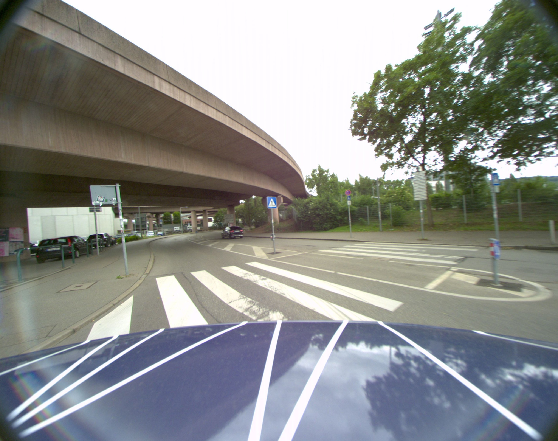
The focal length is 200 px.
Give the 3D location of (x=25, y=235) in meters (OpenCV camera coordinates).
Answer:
(-19.18, 0.95, 14.76)

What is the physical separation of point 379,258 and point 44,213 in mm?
83944

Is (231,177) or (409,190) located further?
(409,190)

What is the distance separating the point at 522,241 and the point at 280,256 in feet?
37.9

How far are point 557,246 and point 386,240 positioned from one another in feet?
22.7

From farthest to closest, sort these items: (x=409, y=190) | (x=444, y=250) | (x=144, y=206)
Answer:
1. (x=144, y=206)
2. (x=409, y=190)
3. (x=444, y=250)

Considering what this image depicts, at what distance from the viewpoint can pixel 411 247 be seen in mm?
10840

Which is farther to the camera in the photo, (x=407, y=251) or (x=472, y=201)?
(x=472, y=201)

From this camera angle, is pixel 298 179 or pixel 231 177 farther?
pixel 298 179

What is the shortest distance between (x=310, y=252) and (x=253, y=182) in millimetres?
14287

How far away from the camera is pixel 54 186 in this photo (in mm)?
15989

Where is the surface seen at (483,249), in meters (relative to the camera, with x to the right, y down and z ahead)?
(9.10, 1.18, 8.77)

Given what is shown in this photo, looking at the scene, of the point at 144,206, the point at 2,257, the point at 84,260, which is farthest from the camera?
the point at 144,206

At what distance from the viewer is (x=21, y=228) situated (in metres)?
14.6

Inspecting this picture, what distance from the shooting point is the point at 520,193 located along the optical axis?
1543cm

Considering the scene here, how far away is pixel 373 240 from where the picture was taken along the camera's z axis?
46.7 ft

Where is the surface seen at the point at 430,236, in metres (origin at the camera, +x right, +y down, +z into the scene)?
(10.23, 0.97, 13.33)

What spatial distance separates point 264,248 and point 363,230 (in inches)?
470

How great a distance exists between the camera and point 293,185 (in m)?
39.0

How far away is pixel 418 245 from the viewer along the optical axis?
11.0 meters

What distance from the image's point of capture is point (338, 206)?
77.1 ft

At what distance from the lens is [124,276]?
6.94 meters

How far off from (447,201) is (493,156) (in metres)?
5.50
